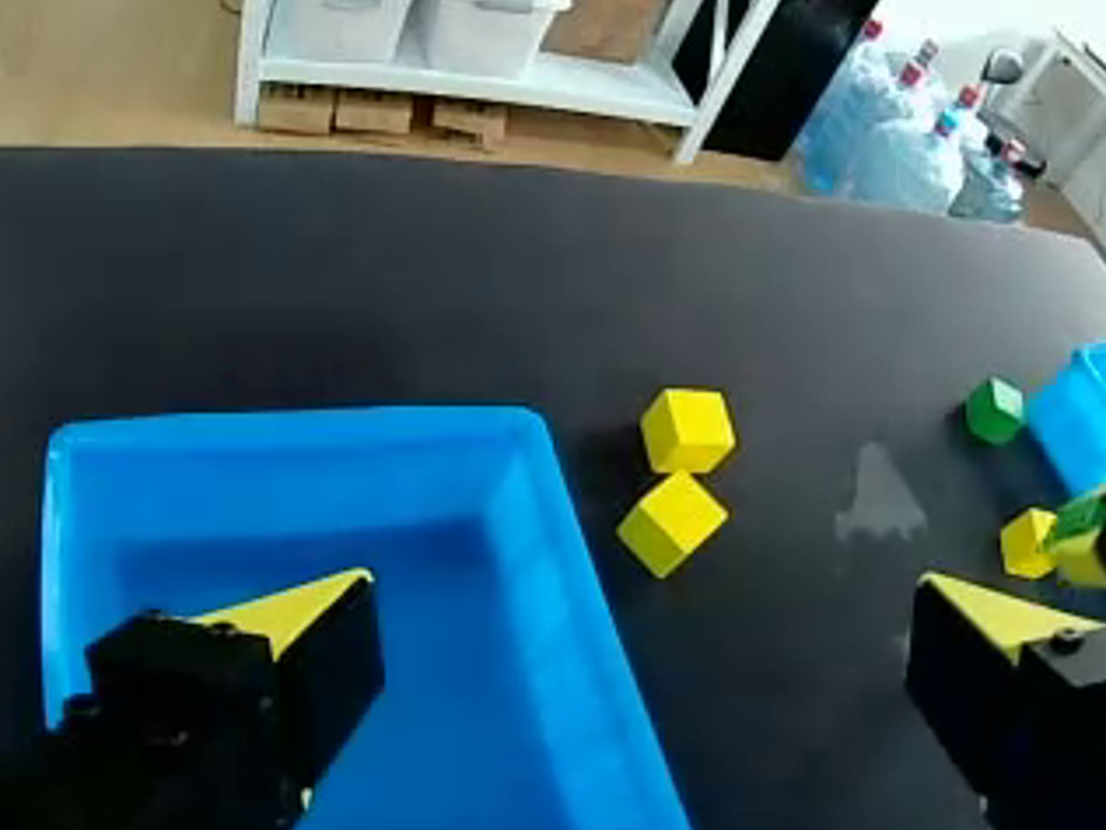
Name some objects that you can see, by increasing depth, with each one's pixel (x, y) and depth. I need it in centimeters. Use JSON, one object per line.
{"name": "yellow cube", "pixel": [673, 520], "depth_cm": 29.8}
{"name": "yellow cube", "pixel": [684, 429], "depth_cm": 33.3}
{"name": "yellow cube", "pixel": [1027, 537], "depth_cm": 38.1}
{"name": "green cube", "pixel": [995, 411], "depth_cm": 44.6}
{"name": "clear plastic water bottle", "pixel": [915, 162], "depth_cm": 169.3}
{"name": "white storage shelf", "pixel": [649, 89], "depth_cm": 176.4}

